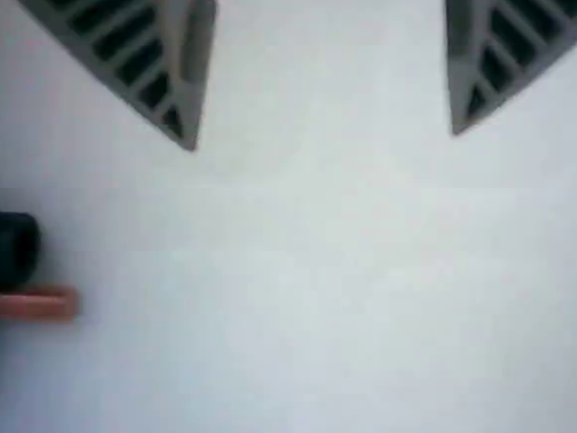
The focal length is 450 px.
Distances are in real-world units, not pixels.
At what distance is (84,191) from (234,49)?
0.117 metres

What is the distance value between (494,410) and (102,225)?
0.248 m

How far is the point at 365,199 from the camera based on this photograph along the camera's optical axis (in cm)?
25.7

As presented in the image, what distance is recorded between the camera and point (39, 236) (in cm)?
25.5

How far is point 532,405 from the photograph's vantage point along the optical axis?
0.256m

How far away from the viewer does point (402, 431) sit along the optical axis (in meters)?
0.256

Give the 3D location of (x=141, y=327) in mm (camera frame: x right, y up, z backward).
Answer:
(-83, -63, -255)

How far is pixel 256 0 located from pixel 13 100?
0.149 metres

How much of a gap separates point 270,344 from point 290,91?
146 millimetres

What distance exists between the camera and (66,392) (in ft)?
0.836

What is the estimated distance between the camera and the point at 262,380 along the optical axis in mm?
255

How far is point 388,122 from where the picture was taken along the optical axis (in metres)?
0.258

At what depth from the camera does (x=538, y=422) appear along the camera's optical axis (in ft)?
0.840

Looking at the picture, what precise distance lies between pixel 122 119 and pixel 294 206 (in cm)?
11.0

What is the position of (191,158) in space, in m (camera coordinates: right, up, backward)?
(-0.056, 0.033, -0.257)

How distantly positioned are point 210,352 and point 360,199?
0.123 m

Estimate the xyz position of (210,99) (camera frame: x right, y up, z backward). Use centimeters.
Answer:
(-4.4, 6.7, -25.7)

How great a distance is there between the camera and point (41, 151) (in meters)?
0.256
